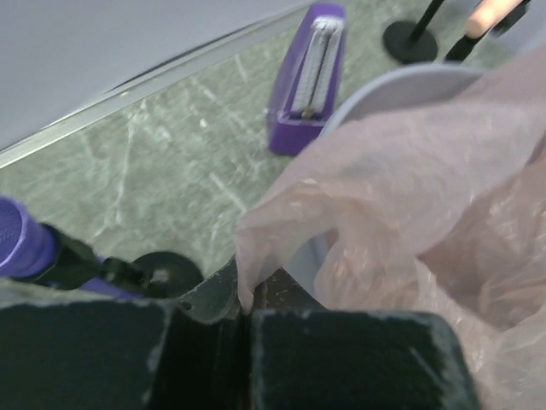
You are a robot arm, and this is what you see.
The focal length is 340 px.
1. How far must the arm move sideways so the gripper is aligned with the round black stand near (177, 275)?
left 11.5 centimetres
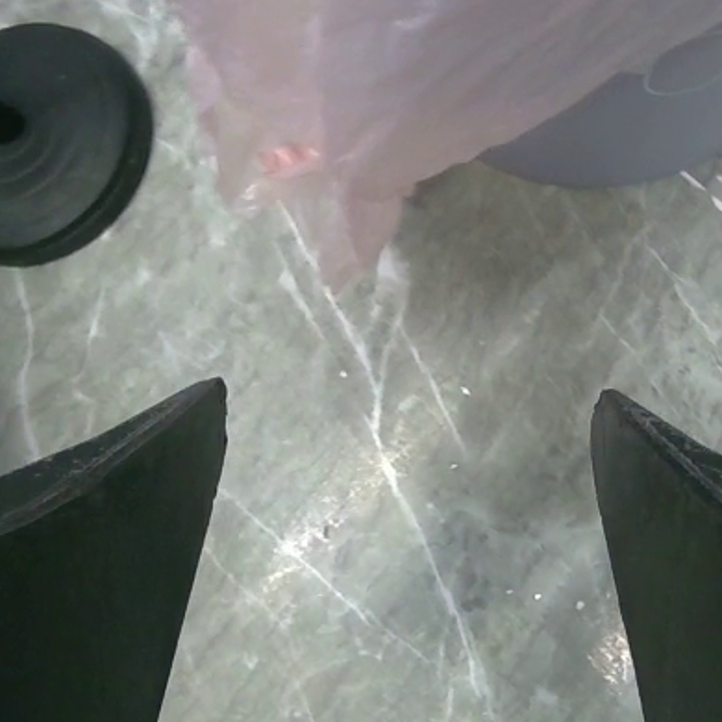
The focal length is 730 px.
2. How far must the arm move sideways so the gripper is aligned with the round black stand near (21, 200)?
left 17.6 centimetres
